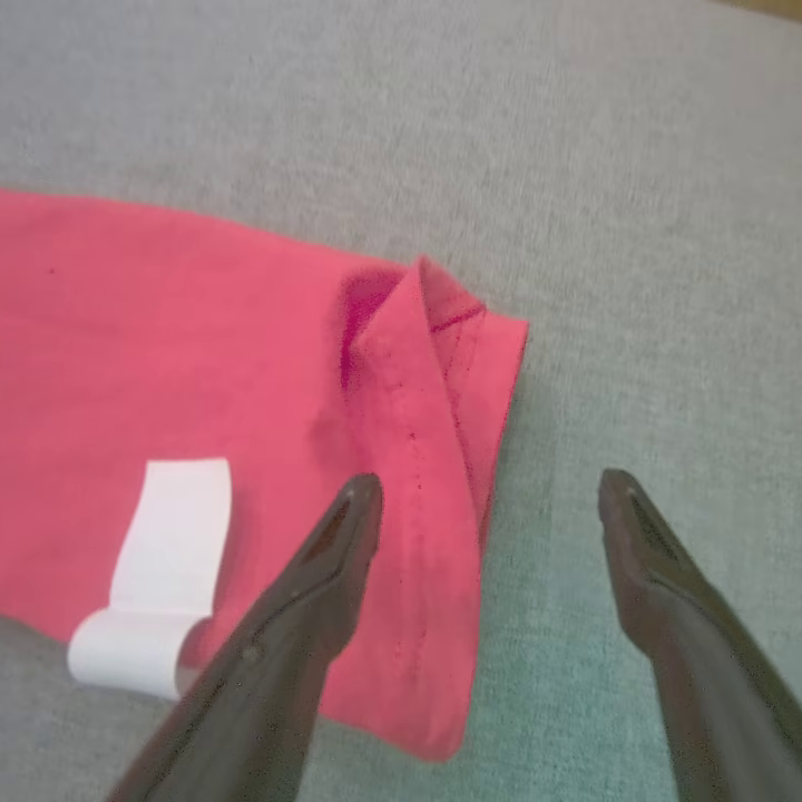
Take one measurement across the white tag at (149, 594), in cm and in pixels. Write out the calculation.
Real size: about 5.2 cm
Edge pixels: (124, 688), (187, 461)
Apparent size = sqrt((187 - 124)^2 + (688 - 461)^2) = 236 px
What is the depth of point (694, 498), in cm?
15.9
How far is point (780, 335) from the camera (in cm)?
18.1
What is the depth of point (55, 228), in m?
0.15
